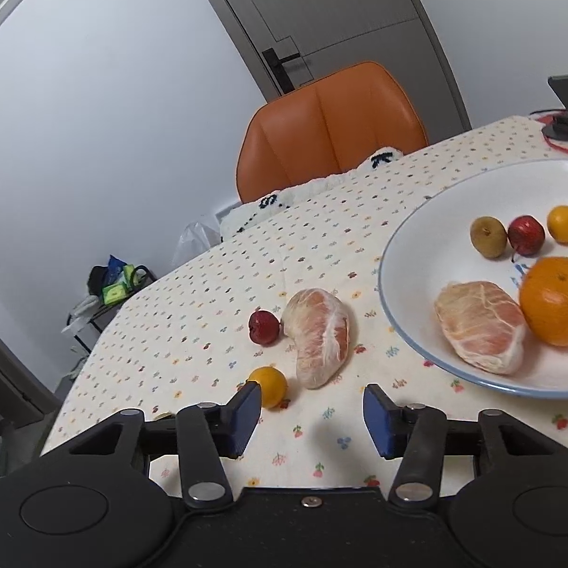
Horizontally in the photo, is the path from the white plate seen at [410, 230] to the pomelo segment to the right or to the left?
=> left
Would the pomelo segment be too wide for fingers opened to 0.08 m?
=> no
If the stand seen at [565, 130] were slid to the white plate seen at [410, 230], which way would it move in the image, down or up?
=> down
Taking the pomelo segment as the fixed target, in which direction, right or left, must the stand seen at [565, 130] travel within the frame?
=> left
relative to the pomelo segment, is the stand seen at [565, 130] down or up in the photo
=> up
